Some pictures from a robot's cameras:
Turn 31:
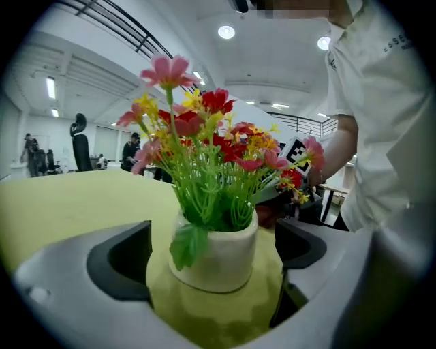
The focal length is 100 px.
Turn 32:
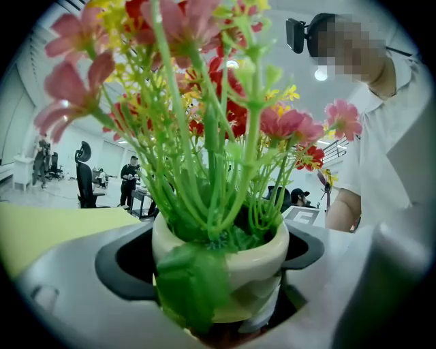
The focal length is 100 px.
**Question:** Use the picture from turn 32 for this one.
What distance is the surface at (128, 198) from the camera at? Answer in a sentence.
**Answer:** The estimated depth of the surface at (128, 198) from the camera is 2.3 meters.

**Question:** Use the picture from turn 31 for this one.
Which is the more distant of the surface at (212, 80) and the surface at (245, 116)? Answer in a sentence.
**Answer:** Between the surface at (212, 80) and the surface at (245, 116), the greater distance from the camera belongs to the surface at (212, 80).

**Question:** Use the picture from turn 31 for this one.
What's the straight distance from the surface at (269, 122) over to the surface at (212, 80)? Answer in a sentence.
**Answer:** The distance separating the surface at (269, 122) and the surface at (212, 80) is roughly 3.8 meters.

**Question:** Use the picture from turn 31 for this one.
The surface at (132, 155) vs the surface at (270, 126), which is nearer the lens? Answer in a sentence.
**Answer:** Weighing the surface at (132, 155) against the surface at (270, 126) for camera distance, the nearer is the surface at (132, 155).

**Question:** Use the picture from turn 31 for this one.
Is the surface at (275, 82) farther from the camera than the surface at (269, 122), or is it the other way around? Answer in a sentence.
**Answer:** Of the two, the surface at (275, 82) and the surface at (269, 122), the farther is the surface at (275, 82).

